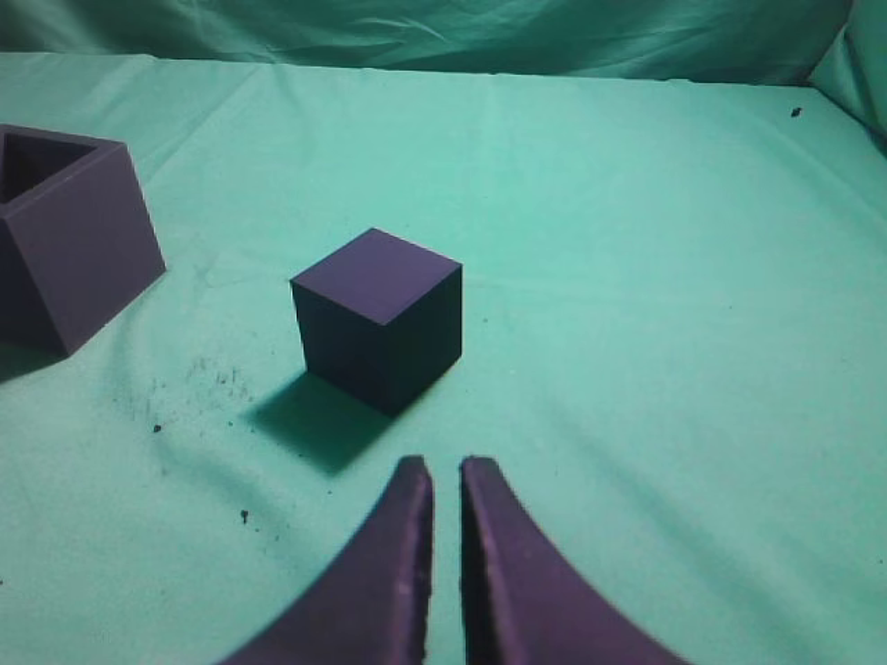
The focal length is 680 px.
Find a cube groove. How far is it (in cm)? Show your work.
Location: (63, 234)
Edge pixels: (83, 136), (83, 345)
Apparent size = 345 - 136 = 209 px
True size ≈ 10.3 cm
Distance = focal length * true size / apparent size = 680 * 10.3 / 209 = 33.5 cm
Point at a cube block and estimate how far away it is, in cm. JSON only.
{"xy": [376, 317], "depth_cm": 27.0}
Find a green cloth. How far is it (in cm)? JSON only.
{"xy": [665, 276], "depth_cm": 37.8}
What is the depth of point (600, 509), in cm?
25.7
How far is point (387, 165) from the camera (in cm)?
48.7
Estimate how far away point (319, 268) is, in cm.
29.9
